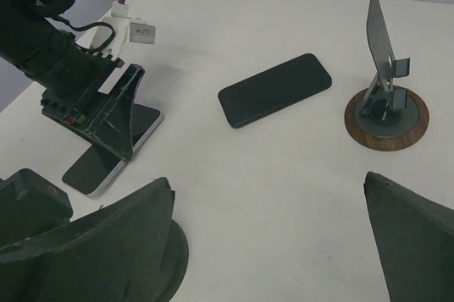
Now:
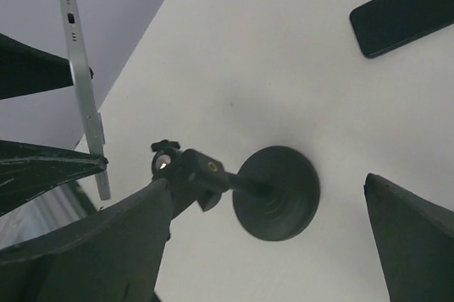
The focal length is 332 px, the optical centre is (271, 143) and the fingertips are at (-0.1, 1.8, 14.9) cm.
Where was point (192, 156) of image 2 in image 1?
[27, 175]
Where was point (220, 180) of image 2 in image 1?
[60, 206]
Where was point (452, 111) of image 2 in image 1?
[305, 167]
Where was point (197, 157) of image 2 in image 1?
[33, 178]
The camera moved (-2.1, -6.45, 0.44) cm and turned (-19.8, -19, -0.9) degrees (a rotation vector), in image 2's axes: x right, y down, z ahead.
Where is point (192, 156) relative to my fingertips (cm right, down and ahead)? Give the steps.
In image 1: (27, 175)
Lens distortion: small
Corrected for the turn = (27, 175) rotated by (19.8, 19, 0.9) degrees = (165, 59)
Parallax in y = 59 - 156 = -97 px
Pixels from centre = 59 - 143 = -84 px
Depth = (focal length * move down - pixels from centre * move ahead) / parallax = (332 * (-6.45) - (-84) * 0.44) / (-97) = (-2141.4 - (-36.96)) / (-97) = -2104.44 / (-97) = 21.7 cm
Right of the camera = (x - centre x) * depth / focal length = (192 - 271) * 21.7 / 332 = -5.2 cm
Down from the camera = (y - centre y) * depth / focal length = (156 - 143) * 21.7 / 332 = 0.8 cm
Offset = (right, down, depth) - fingertips = (-5.2, 0.8, 21.7) - (-0.1, 1.8, 14.9) = (-5.1, -1.0, 6.8) cm
Between the fingers? no
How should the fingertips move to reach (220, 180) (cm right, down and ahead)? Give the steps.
In image 1: (60, 206)
Lens distortion: small
Corrected for the turn = (60, 206) rotated by (19.8, 19, 0.9) degrees = (193, 86)
Parallax in y = 86 - 180 = -94 px
Pixels from centre = 86 - 143 = -57 px
Depth = (focal length * move down - pixels from centre * move ahead) / parallax = (332 * (-6.45) - (-57) * 0.44) / (-94) = (-2141.4 - (-25.08)) / (-94) = -2116.32 / (-94) = 22.5 cm
Right of the camera = (x - centre x) * depth / focal length = (220 - 271) * 22.5 / 332 = -3.5 cm
Down from the camera = (y - centre y) * depth / focal length = (180 - 143) * 22.5 / 332 = 2.5 cm
Offset = (right, down, depth) - fingertips = (-3.5, 2.5, 22.5) - (-0.1, 1.8, 14.9) = (-3.4, 0.7, 7.6) cm
Between the fingers? no
